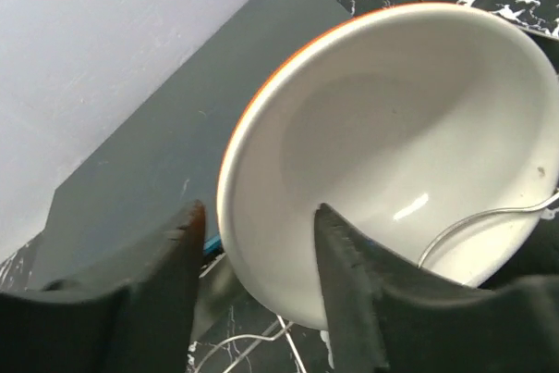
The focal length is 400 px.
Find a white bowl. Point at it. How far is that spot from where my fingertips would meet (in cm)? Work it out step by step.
Where the fingertips would meet: at (258, 208), depth ≈ 14.9 cm
White bowl: at (401, 126), depth ≈ 14.8 cm
Ahead = object depth − fingertip depth = 14.8 − 14.9 = -0.1 cm
Right of the fingertips ≈ 5.3 cm
Down from the fingertips ≈ -3.0 cm
Distance = √(ahead² + right² + down²) = √((-0.1)² + 5.3² + (-3.0)²) = 6.1 cm
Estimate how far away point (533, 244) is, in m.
0.182
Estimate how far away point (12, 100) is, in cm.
52.3
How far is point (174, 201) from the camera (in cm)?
33.1
